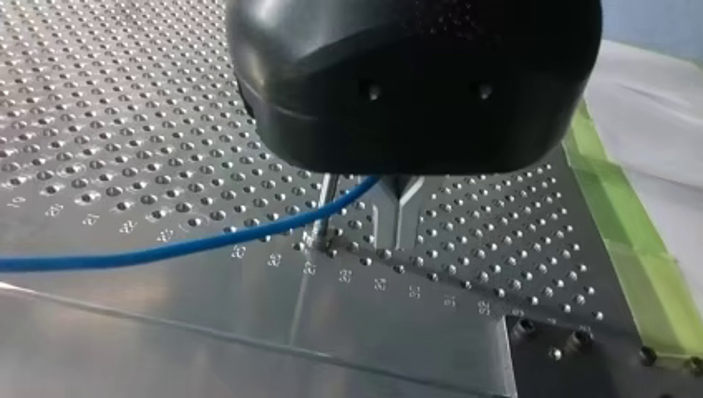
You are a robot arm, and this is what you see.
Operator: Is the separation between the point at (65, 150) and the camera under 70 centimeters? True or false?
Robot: True.
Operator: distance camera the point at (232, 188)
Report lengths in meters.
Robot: Roughly 0.315 meters.
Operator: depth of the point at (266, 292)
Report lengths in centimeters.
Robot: Roughly 25.8 centimeters from the viewpoint.
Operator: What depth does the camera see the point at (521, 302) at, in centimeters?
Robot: 29.1 centimeters or so.
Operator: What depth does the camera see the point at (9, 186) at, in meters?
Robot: Looks like 0.277 meters.
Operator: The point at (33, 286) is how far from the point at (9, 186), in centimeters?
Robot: It's about 7.8 centimeters.
